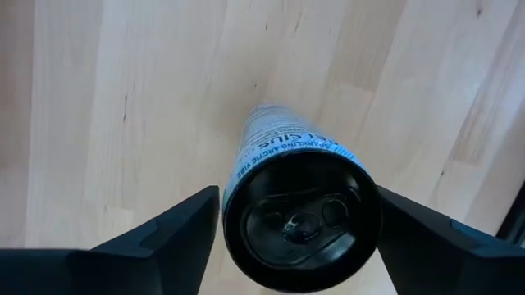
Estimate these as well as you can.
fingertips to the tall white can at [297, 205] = 2.2 centimetres
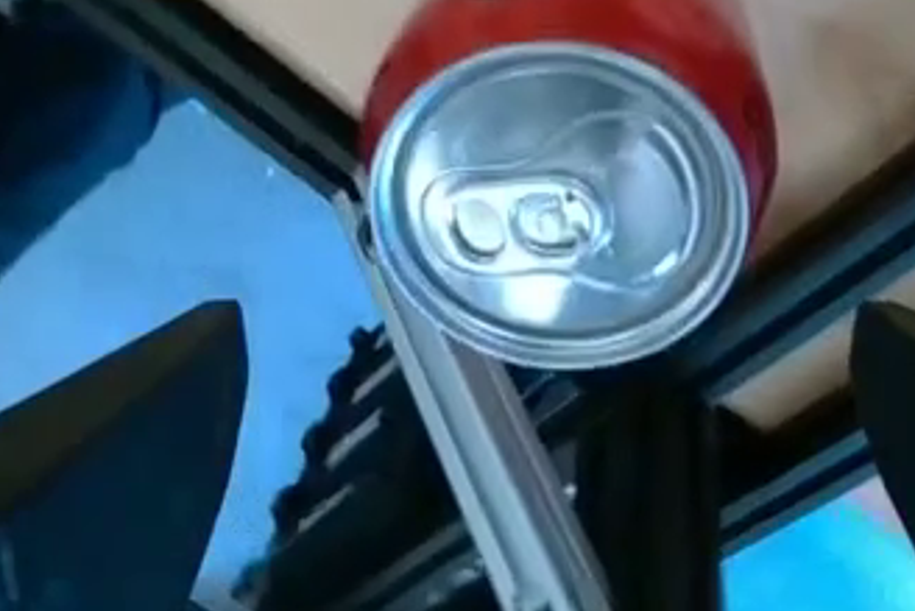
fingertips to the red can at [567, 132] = 3.5 centimetres
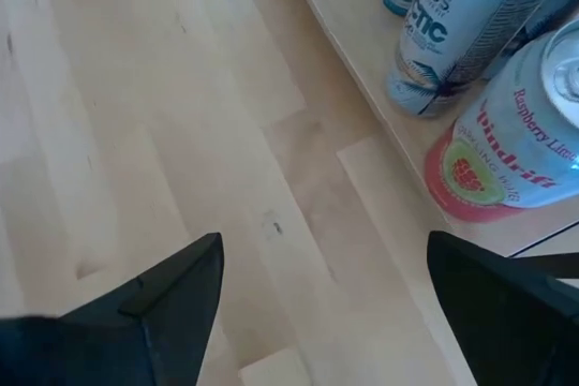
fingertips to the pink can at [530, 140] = 9.4 centimetres
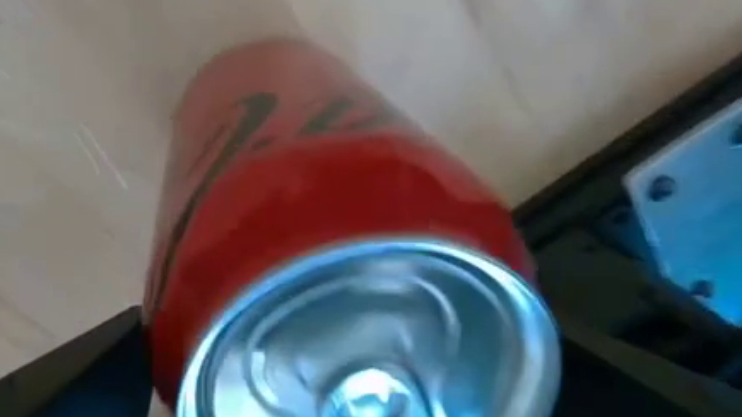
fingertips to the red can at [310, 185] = 4.4 centimetres
